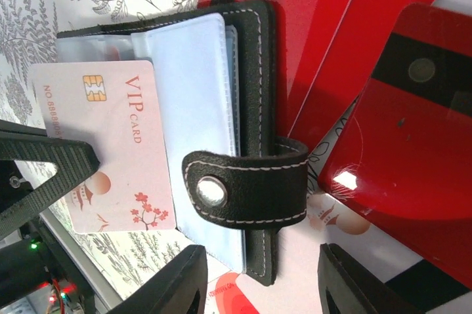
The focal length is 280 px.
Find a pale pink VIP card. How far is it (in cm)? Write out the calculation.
Pixel: (112, 150)
Endpoints: (90, 62), (115, 231)
Apparent size = √((115 - 90)² + (231 - 62)²) = 171 px
Actual size ≈ 8.4 cm
Distance = focal length · actual size / apparent size = 280 · 8.4 / 171 = 13.8 cm
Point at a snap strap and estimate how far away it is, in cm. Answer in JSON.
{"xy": [243, 189], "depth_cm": 7.3}
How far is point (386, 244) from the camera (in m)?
0.08
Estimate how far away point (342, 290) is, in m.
0.07
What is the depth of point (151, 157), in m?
0.13
